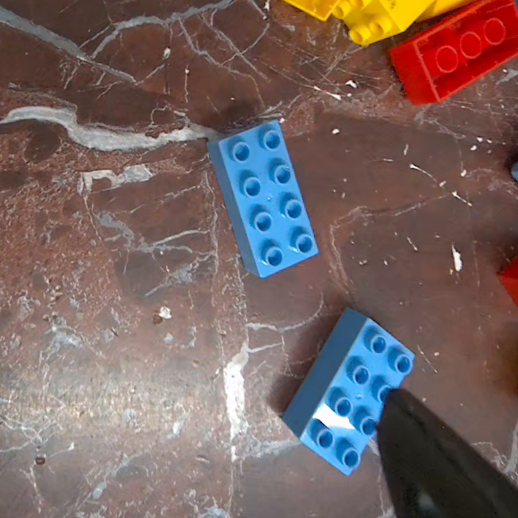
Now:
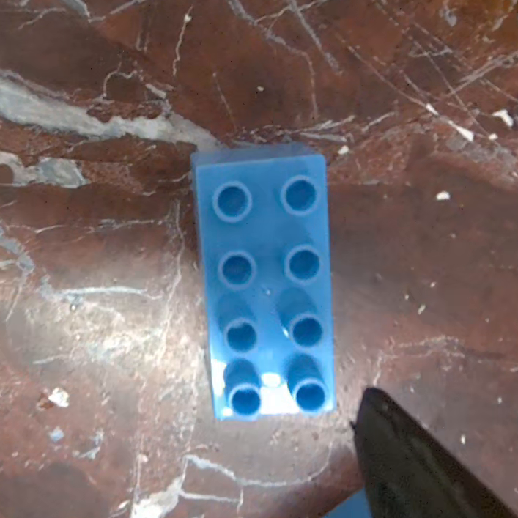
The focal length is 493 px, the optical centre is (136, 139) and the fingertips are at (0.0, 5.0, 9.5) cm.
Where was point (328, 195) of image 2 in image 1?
[284, 138]
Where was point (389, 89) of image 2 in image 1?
[294, 83]
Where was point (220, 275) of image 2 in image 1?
[245, 193]
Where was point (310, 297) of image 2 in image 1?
[291, 192]
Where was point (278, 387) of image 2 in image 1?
[289, 247]
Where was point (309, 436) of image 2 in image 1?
[309, 286]
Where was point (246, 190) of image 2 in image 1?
[246, 144]
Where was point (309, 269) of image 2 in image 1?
[286, 177]
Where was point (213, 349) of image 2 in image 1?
[250, 237]
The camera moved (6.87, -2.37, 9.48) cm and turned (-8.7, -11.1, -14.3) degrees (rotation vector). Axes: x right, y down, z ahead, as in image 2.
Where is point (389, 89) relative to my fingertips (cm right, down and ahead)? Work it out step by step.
Match in image 1: (294, 83)
Lens distortion: small
Without the rotation = (294, 83) rotated by (8.7, 11.1, 14.3) degrees = (433, 56)
Parallax in x = 433 − 389 = 44 px
Pixels from centre = 433 − 136 = 297 px
Depth = (focal length × move right − pixels from centre × move ahead) ÷ parallax = (493 × 6.87 − 297 × 9.48) ÷ 44 = (3386.91 − 2815.56) ÷ 44 = 571.35 ÷ 44 = 13.0 cm
Right of the camera = (x − centre x) × depth ÷ focal length = (389 − 136) × 13.0 ÷ 493 = 6.7 cm
Down from the camera = (y − centre y) × depth ÷ focal length = (89 − 139) × 13.0 ÷ 493 = -1.3 cm
Offset = (right, down, depth) − fingertips = (6.7, -1.3, 13.0) − (0.0, 5.0, 9.5) = (6.7, -6.3, 3.5) cm
Would the fingertips close on that exact spot? no
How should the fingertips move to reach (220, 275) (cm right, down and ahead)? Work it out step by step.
Match in image 1: (245, 193)
Lens distortion: small
Without the rotation = (245, 193) rotated by (8.7, 11.1, 14.3) degrees = (340, 158)
Parallax in x = 340 − 220 = 120 px
Pixels from centre = 340 − 136 = 204 px
Depth = (focal length × move right − pixels from centre × move ahead) ÷ parallax = (493 × 6.87 − 204 × 9.48) ÷ 120 = (3386.91 − 1933.92) ÷ 120 = 1452.99 ÷ 120 = 12.1 cm
Right of the camera ≈ 2.1 cm
Down from the camera ≈ 3.2 cm
Offset = (right, down, depth) − fingertips = (2.1, 3.2, 12.1) − (0.0, 5.0, 9.5) = (2.1, -1.8, 2.6) cm
Would the fingertips close on that exact spot? no
